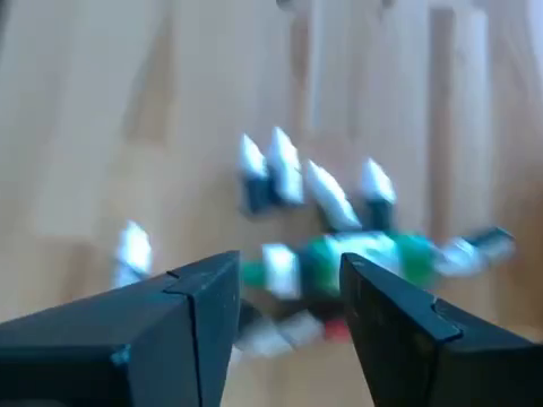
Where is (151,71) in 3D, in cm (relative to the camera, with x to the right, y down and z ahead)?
(-8.3, -9.1, 25.2)

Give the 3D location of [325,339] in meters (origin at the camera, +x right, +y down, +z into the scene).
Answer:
(0.033, 0.084, 0.228)

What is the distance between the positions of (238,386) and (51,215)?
159 mm

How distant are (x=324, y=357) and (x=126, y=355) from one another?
0.692 feet

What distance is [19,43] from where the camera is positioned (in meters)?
0.25

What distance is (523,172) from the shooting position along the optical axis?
0.832 feet

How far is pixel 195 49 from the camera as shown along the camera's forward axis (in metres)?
0.26

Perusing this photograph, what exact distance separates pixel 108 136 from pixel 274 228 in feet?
0.42

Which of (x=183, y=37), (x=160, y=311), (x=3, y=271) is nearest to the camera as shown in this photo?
(x=160, y=311)

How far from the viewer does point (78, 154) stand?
0.785 feet

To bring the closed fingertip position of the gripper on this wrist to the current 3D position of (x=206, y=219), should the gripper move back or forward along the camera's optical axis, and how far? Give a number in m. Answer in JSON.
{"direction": "forward", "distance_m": 0.128}

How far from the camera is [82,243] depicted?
9.05 inches

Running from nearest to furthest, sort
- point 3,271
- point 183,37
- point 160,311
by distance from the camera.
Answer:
1. point 160,311
2. point 3,271
3. point 183,37

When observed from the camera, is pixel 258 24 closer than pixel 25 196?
No

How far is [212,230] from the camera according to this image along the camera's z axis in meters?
0.24

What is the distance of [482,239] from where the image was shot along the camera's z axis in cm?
23.4

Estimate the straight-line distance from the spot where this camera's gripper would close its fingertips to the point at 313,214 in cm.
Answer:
13.4

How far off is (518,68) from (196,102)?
22.9cm

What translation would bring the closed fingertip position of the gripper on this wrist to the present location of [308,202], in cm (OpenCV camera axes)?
(1.7, -2.0, 13.3)

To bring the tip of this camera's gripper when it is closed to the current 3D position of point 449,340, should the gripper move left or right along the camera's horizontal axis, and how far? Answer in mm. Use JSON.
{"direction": "right", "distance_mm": 22}

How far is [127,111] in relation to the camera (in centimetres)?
24.6

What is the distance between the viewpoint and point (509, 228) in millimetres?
246

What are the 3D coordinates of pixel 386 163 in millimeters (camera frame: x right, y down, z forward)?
(76, -27, 250)

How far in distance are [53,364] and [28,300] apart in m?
0.23

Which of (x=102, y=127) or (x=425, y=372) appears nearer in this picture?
(x=425, y=372)

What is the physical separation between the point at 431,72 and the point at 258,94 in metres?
0.12

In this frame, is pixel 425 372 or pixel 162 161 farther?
pixel 162 161
